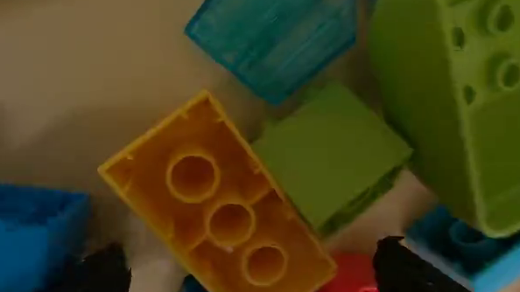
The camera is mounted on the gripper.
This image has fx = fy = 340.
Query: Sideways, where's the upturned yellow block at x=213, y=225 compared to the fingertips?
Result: 1.1 cm to the left
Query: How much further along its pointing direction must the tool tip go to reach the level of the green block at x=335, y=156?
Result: 1.1 cm
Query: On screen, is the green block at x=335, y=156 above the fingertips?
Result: Yes
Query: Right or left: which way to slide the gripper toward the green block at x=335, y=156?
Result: Right
